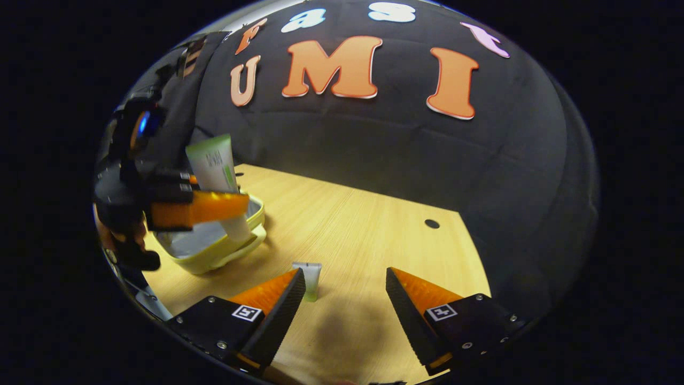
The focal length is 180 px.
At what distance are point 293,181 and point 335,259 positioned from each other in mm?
449

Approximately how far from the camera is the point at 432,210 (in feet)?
1.84

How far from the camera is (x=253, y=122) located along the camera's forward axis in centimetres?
64.5

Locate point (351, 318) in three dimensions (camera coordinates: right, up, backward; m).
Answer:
(0.010, -0.219, -0.210)

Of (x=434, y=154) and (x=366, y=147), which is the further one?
(x=366, y=147)

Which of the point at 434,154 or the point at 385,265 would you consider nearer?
the point at 385,265

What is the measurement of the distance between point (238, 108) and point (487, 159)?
109.7 cm

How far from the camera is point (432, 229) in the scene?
45.9cm

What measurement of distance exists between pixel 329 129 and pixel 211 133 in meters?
0.85

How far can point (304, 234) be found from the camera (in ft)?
1.32

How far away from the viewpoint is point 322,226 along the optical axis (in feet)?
1.44

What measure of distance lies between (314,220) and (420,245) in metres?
0.29

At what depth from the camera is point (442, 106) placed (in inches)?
15.35

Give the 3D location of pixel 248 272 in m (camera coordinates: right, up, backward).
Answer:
(-0.190, -0.167, -0.266)

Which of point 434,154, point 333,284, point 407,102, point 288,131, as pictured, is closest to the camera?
point 333,284

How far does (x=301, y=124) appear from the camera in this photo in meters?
0.58

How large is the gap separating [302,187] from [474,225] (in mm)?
714

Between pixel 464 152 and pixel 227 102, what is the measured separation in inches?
43.44

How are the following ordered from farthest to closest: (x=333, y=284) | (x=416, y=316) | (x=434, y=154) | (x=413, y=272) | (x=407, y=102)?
(x=434, y=154) → (x=407, y=102) → (x=413, y=272) → (x=333, y=284) → (x=416, y=316)

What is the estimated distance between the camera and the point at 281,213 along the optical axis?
471 mm

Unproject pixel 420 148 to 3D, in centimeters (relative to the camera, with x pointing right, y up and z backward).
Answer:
(24.1, 17.7, -49.2)

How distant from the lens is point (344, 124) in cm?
53.5

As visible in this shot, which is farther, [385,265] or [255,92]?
[255,92]
